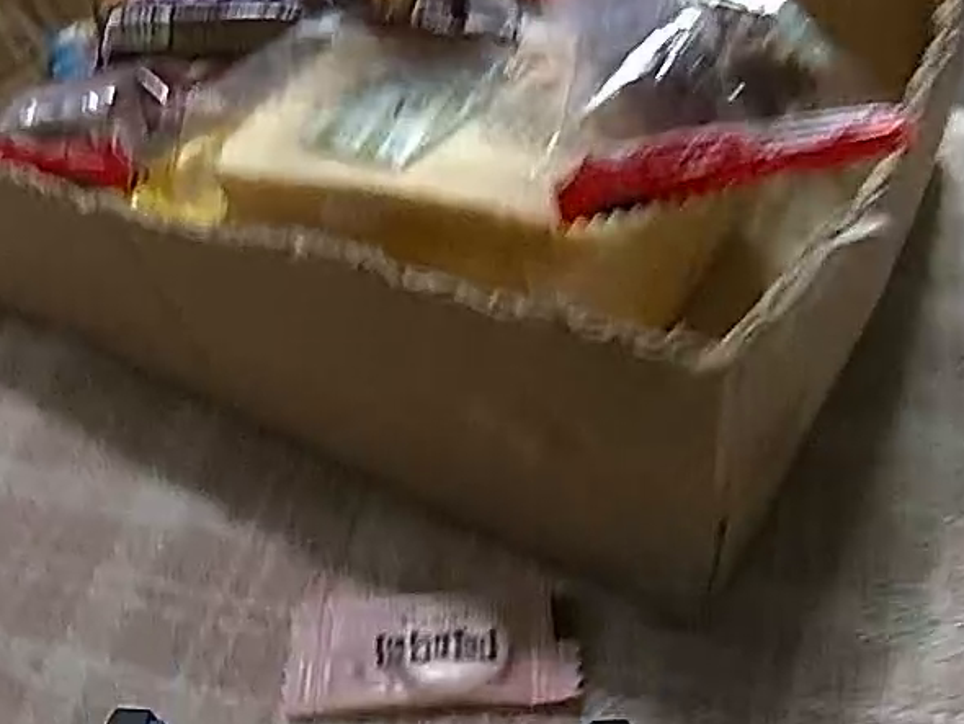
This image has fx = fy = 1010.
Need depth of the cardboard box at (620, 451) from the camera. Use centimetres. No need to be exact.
13 centimetres
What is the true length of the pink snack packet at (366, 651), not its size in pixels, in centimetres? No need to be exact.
5 centimetres
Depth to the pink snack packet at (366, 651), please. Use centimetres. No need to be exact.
17 centimetres
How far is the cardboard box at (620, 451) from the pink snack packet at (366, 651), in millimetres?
60 millimetres
